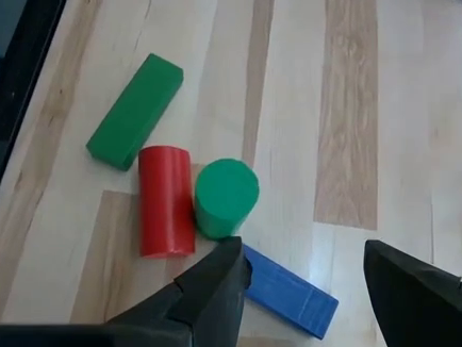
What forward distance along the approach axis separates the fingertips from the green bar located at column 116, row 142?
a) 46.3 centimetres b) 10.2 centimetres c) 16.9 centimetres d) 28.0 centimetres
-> b
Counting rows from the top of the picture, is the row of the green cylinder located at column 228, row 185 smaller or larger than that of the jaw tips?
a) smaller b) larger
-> a
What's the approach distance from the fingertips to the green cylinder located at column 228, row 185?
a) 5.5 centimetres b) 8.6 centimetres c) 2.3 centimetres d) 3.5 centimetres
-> a
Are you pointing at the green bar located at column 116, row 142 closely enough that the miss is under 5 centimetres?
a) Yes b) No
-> b
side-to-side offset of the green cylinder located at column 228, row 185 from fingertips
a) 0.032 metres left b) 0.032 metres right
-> a
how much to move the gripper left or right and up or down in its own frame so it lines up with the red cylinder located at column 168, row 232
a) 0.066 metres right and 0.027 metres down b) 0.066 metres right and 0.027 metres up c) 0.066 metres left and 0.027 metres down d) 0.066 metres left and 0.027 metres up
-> c
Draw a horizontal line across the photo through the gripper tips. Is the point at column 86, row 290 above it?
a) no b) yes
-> a
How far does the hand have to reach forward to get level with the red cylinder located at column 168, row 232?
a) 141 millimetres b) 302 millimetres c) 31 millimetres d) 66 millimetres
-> d
